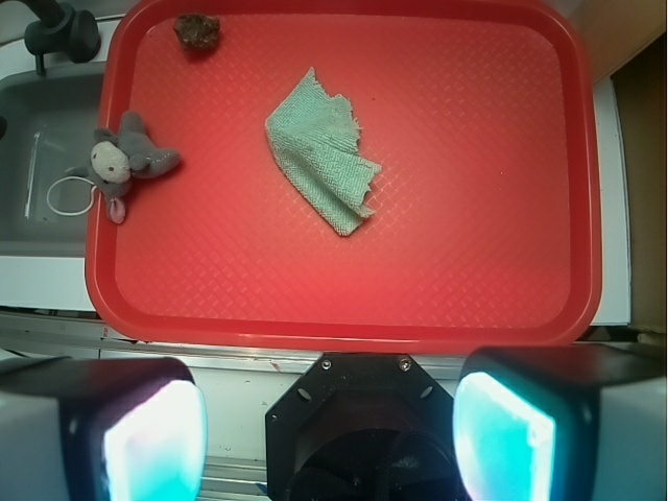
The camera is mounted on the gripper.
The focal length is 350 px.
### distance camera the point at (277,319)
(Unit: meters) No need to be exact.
The camera is 0.28 m from the point at (277,319).

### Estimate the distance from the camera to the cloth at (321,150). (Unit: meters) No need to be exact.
I'd estimate 0.25 m.

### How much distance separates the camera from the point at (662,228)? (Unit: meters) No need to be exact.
Its depth is about 0.25 m.

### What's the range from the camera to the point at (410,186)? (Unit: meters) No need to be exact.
Estimated at 0.28 m.

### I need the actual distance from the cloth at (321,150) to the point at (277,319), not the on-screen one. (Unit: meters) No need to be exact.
Somewhere around 0.14 m.

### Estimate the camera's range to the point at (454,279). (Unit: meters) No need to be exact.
Roughly 0.28 m.

